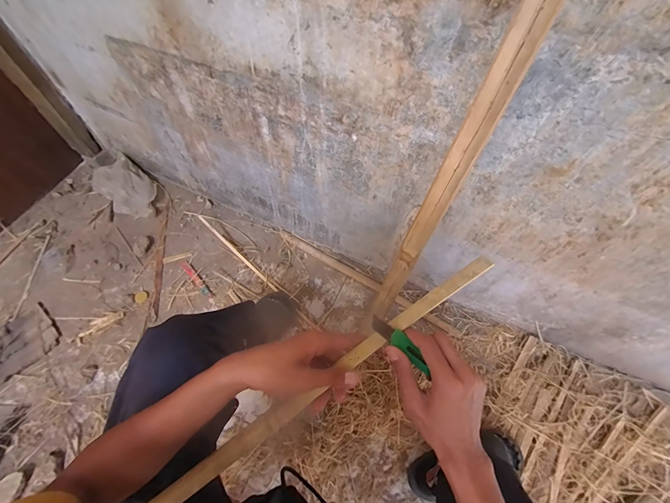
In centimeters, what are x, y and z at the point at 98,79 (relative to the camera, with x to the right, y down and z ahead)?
(-67.4, -49.0, 89.1)

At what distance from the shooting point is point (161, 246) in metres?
1.082

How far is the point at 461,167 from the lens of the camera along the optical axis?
367 mm

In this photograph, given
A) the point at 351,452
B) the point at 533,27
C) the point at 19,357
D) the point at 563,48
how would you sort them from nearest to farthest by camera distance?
the point at 533,27
the point at 563,48
the point at 351,452
the point at 19,357

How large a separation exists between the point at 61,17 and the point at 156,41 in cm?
30.5

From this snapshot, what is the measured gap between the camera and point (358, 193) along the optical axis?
80.7cm

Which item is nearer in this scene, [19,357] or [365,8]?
[365,8]

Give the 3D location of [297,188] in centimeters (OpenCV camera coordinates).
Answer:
(-10.9, -18.3, 90.4)

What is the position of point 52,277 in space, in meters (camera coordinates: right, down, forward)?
(-0.908, 0.082, 1.001)

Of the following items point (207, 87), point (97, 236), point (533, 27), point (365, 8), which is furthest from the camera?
point (97, 236)

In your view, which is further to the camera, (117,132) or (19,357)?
(117,132)

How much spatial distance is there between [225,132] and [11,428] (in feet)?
3.124

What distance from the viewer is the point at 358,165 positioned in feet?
2.386

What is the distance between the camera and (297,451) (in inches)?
31.42

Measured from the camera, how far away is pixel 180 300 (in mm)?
1004

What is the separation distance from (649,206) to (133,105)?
4.043 ft

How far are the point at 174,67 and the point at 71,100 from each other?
600 mm

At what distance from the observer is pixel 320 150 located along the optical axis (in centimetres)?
74.4

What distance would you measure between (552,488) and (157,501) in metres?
0.890

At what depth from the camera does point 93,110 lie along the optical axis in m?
1.042

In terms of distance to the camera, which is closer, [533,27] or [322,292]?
[533,27]

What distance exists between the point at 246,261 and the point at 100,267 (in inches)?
18.86

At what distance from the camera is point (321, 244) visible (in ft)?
3.628
